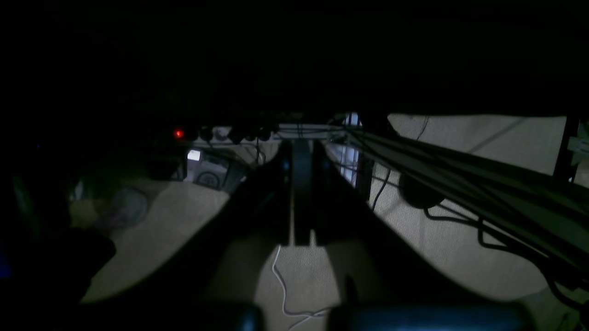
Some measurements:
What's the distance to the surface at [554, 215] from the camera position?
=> 23.1 cm
